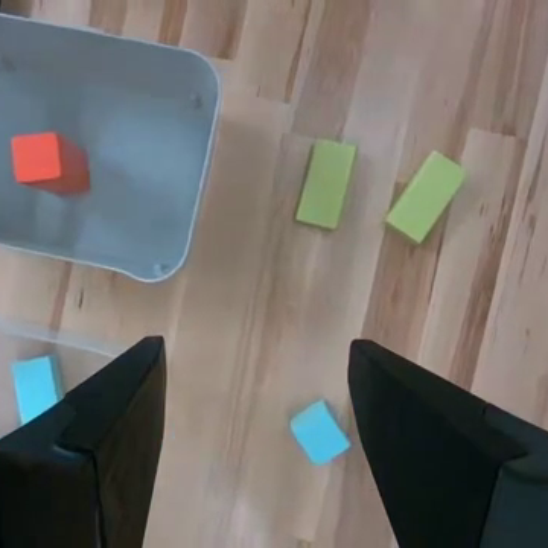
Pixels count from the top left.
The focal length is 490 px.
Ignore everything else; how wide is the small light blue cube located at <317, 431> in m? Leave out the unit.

0.029

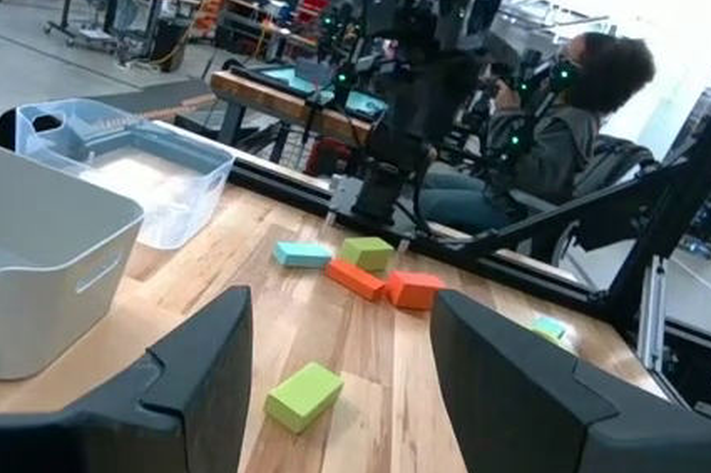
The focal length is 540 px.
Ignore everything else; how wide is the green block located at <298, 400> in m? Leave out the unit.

0.031

